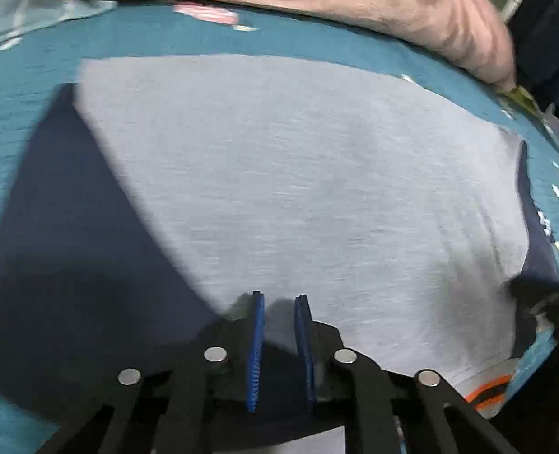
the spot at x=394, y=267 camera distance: 13.9 cm
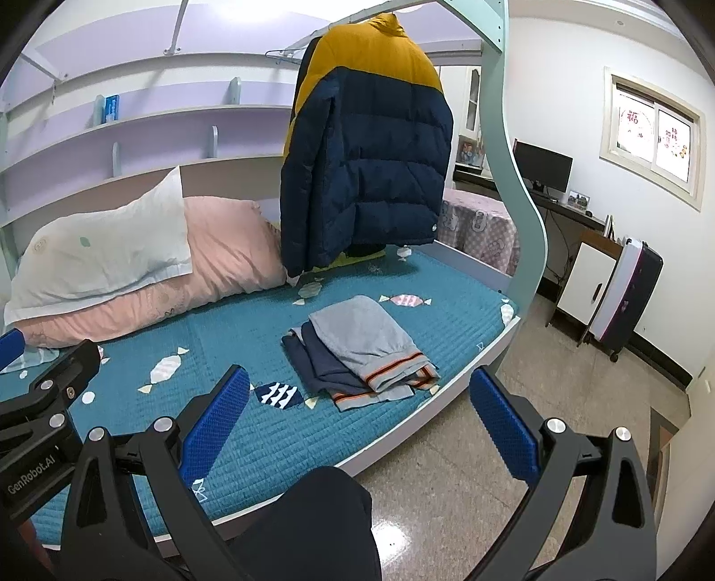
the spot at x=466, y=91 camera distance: 160.3 cm
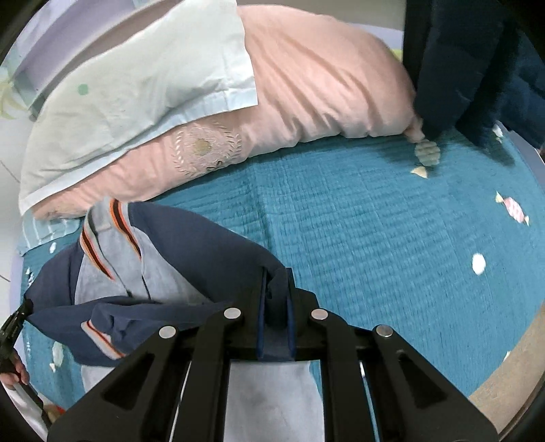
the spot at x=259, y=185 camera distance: 33.1 cm
